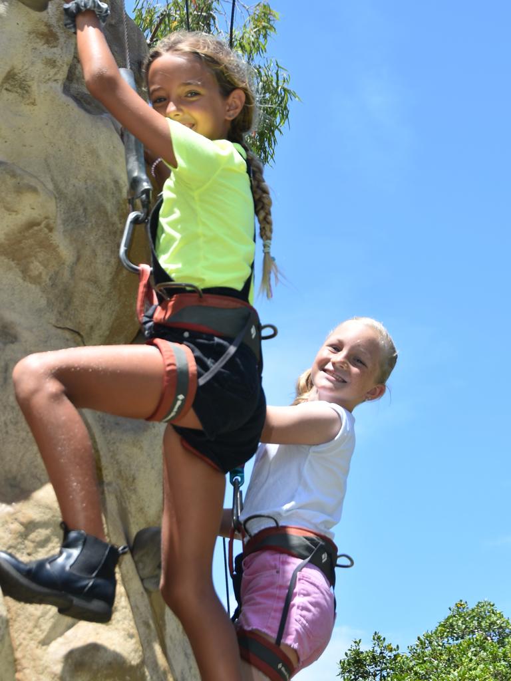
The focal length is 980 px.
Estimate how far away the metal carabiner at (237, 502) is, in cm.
355.1
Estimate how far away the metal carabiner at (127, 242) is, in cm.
330.1
